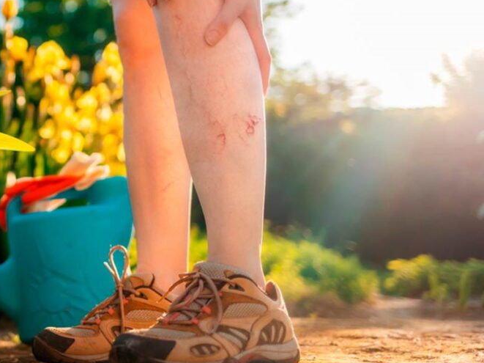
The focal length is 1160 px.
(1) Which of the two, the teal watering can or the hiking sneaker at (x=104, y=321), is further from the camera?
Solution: the teal watering can
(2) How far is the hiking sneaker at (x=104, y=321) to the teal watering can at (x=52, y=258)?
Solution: 1.2 ft
